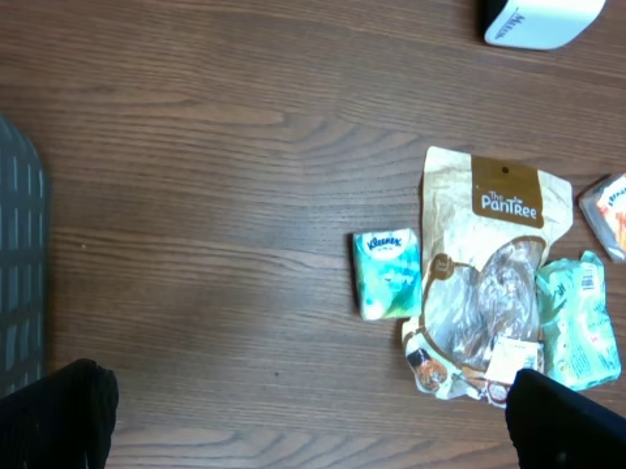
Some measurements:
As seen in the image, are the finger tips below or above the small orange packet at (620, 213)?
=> below
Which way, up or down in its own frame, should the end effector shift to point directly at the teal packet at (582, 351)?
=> down
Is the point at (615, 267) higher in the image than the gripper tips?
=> yes
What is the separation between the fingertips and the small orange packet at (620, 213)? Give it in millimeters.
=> 432
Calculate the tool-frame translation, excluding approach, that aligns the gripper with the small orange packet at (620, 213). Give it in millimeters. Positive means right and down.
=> 299, 85
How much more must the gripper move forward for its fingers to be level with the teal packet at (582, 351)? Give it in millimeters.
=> 233
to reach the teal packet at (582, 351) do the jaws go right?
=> yes
